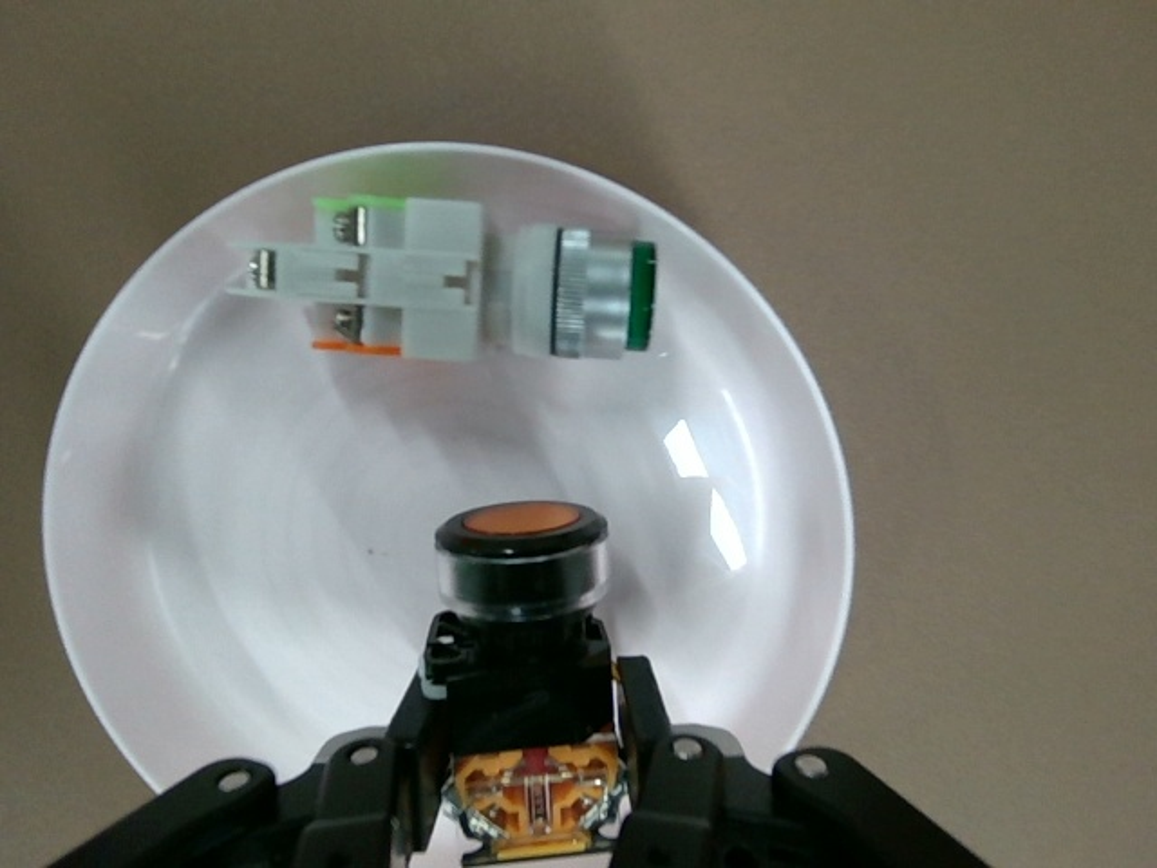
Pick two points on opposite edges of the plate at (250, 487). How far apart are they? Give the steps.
Physical size ≈ 17.9 cm
Edges: (47, 475), (838, 446)
Apparent size = √((838 - 47)² + (475 - 446)²) = 792 px
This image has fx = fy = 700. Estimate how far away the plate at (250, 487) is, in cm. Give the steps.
Depth = focal length × physical size / apparent size = 700 × 17.9 / 792 = 15.8 cm
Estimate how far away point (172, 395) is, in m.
0.165
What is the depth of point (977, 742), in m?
0.184
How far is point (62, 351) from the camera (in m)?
0.171
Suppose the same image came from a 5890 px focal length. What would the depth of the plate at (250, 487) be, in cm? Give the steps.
Depth = focal length × physical size / apparent size = 5890 × 17.9 / 792 = 133.1 cm
